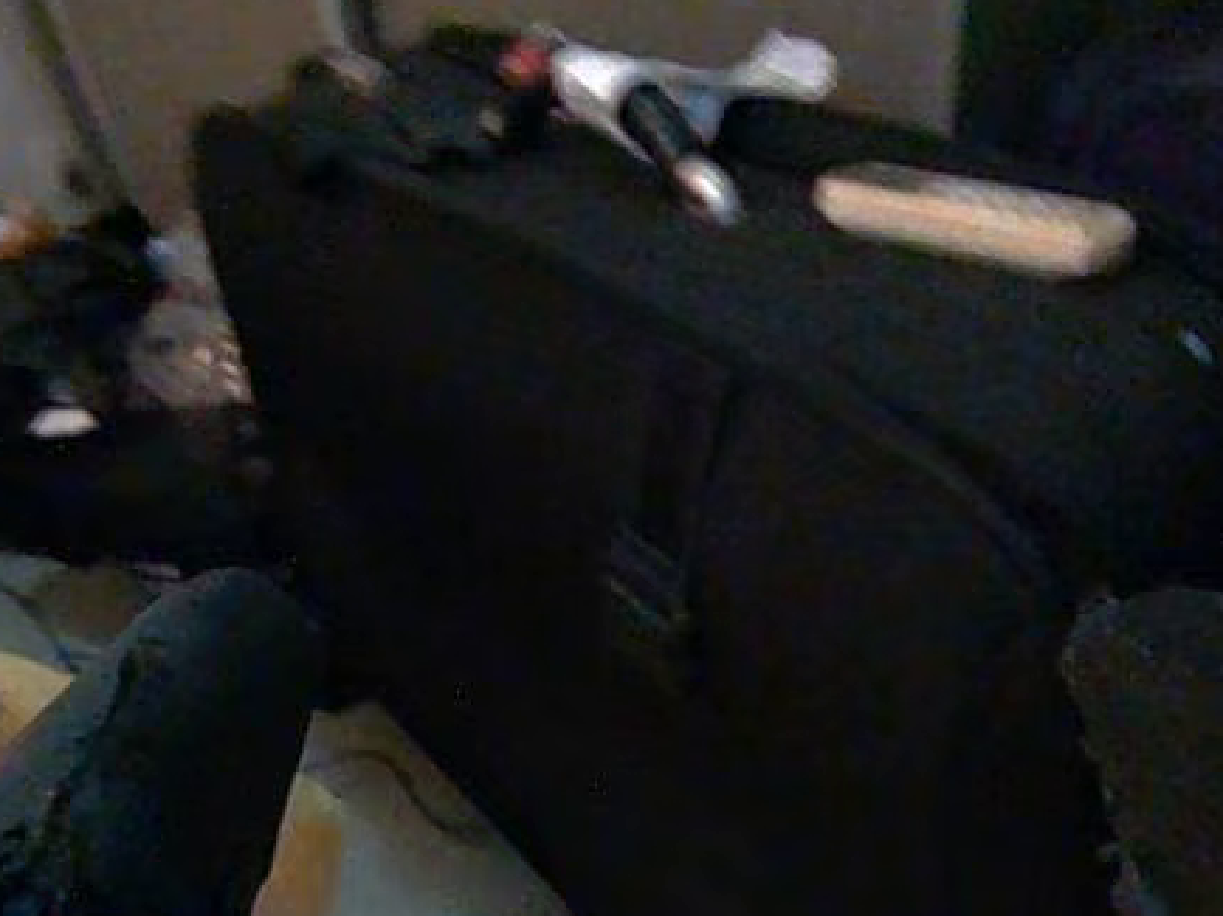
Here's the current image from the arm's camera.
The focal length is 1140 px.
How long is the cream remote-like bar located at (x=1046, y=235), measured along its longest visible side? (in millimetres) I'd put the cream remote-like bar located at (x=1046, y=235) at 133 mm.
